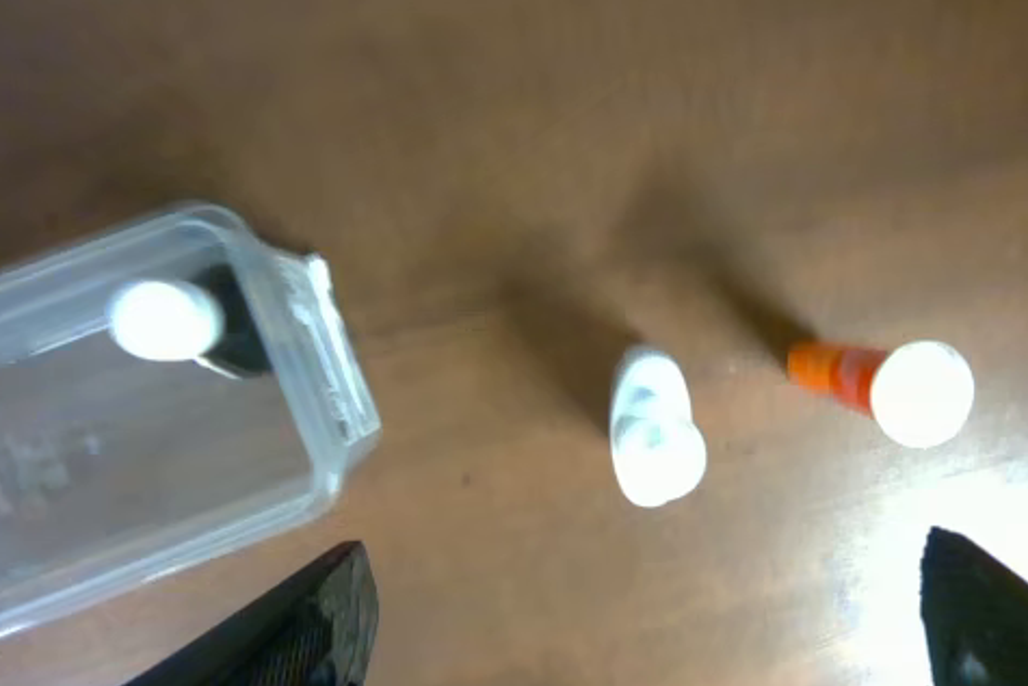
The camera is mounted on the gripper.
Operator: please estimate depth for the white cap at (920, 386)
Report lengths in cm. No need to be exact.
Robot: About 24 cm
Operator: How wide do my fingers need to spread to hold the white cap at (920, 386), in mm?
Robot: About 34 mm
